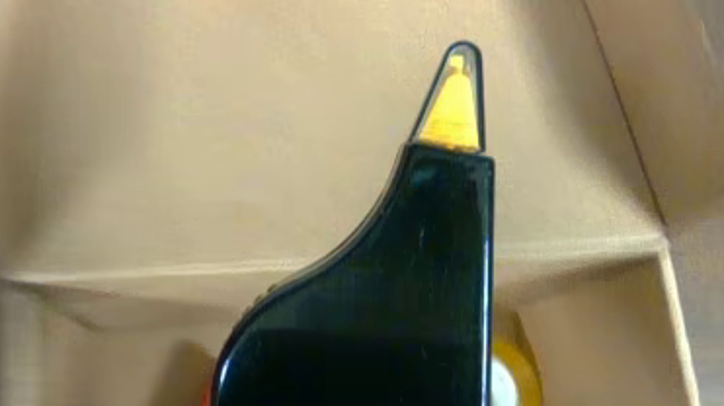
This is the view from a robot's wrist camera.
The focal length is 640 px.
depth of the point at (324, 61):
21 cm.
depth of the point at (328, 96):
20 cm.
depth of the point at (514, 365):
26 cm.
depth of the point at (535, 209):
20 cm.
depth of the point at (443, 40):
22 cm.
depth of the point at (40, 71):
18 cm.
